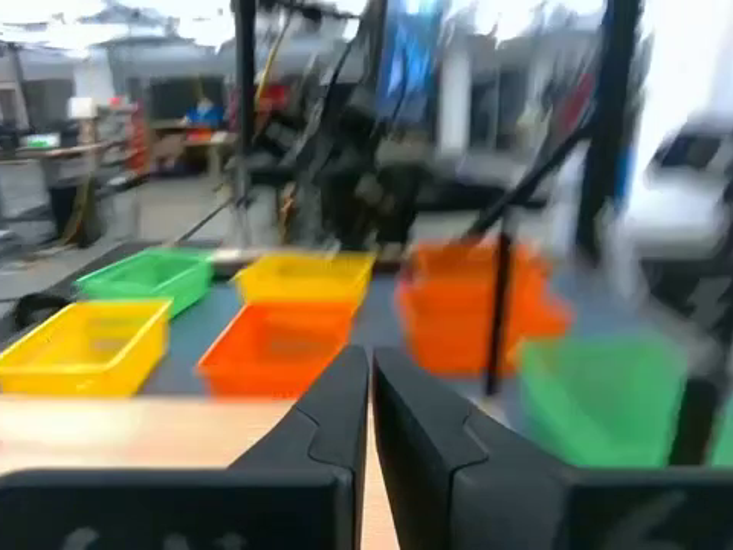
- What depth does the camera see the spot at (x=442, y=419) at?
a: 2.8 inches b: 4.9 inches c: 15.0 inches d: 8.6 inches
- a
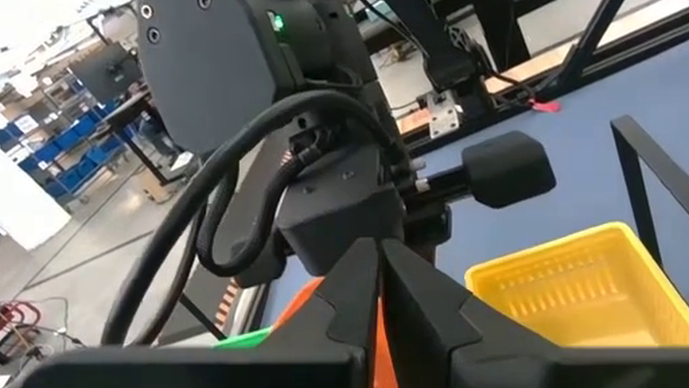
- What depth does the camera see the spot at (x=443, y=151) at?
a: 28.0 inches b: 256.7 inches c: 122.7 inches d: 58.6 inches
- a
